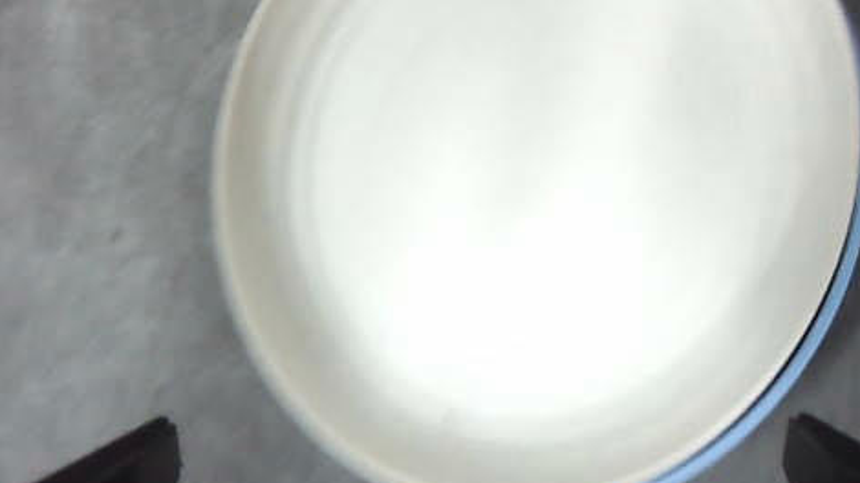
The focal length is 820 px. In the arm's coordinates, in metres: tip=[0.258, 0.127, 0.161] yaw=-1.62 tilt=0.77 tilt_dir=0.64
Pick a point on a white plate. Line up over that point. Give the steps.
White plate: at (537, 156)
Going straight down, the gripper lands at: (699, 431)
Error right in the image ≈ -0.052 m
Error up in the image ≈ 0.086 m
Image right, in the arm's axes = (cos(yaw), sin(yaw)) = (cos(-1.62), sin(-1.62)) = (-0.049, -0.999)
Image up, in the arm's axes = (-sin(yaw), cos(yaw)) = (0.999, -0.049)
Move = error right × image right + error up × image up = -0.052 × (-0.049, -0.999) + 0.086 × (0.999, -0.049) = (0.088, 0.048) m
Target = tip + move = (0.258, 0.127) + (0.088, 0.048) = (0.346, 0.175) m
Distance to move = √(0.088² + 0.048²) = 0.100 m
Lined up before moving (within 0.02 m)? 0.100 ≥ 0.02, so no
